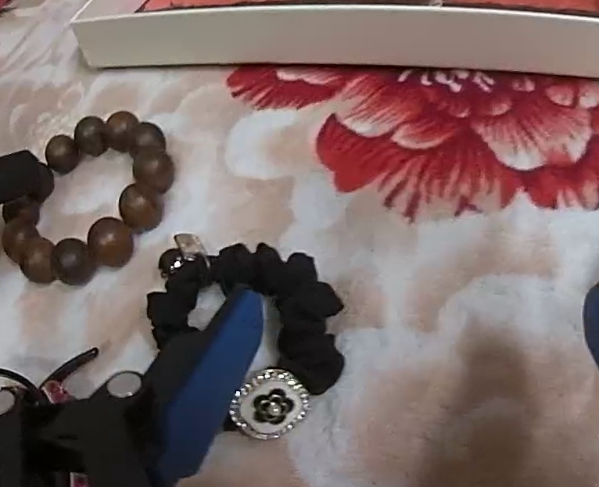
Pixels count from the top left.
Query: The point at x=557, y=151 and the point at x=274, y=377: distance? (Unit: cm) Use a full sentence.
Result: Taking depth into account, the point at x=557, y=151 and the point at x=274, y=377 are 14.2 centimeters apart.
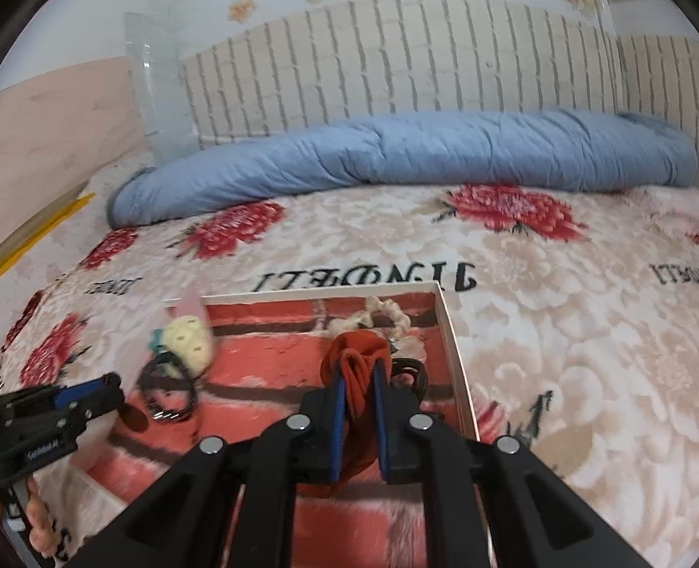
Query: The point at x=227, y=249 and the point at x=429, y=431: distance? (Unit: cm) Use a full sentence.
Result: Taking depth into account, the point at x=227, y=249 and the point at x=429, y=431 are 49.8 centimeters apart.
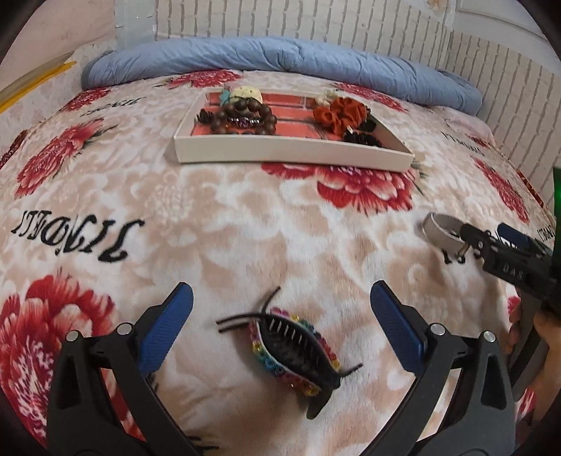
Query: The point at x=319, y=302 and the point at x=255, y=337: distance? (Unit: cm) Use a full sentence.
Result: Taking depth into account, the point at x=319, y=302 and the point at x=255, y=337 are 5.9 centimeters apart.
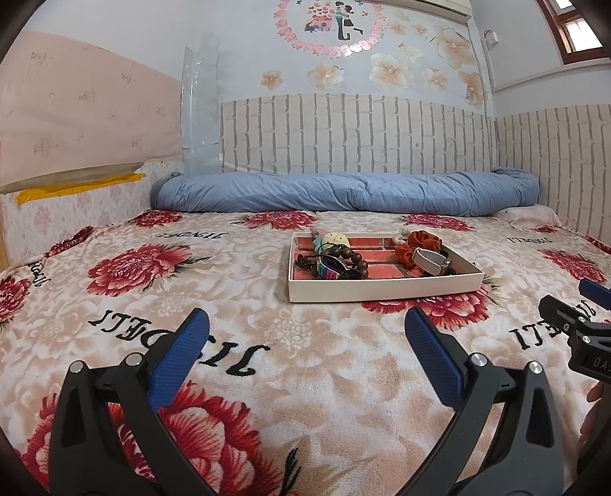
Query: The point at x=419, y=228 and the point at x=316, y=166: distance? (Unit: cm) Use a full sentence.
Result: Taking depth into account, the point at x=419, y=228 and the point at x=316, y=166 are 81.2 centimeters apart.
